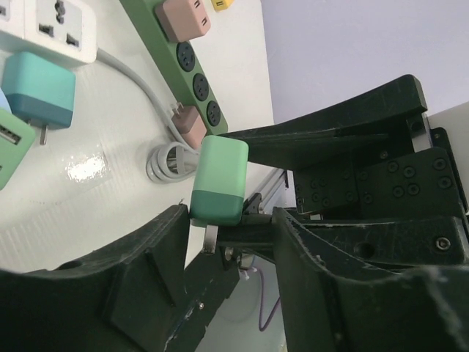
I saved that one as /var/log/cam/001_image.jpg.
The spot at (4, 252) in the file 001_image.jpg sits 20.8 cm from the camera.
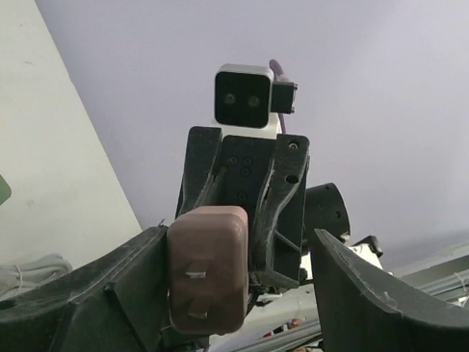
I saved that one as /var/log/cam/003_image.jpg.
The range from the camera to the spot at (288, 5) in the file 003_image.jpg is 75.4 cm.
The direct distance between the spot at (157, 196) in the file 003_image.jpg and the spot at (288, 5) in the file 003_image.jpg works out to 47.8 cm.
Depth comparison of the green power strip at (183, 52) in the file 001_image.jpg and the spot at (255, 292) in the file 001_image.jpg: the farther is the spot at (255, 292) in the file 001_image.jpg.
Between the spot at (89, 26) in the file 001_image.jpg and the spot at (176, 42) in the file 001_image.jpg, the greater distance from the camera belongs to the spot at (176, 42) in the file 001_image.jpg.
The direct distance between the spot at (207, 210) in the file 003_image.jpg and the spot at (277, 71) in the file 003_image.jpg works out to 18.2 cm.
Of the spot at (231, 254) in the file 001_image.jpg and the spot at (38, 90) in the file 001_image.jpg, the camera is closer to the spot at (38, 90) in the file 001_image.jpg.
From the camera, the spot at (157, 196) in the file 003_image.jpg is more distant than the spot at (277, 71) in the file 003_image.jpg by 53.8 cm.
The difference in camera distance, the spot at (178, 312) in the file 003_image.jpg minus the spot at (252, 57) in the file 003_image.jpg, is -64.5 cm.
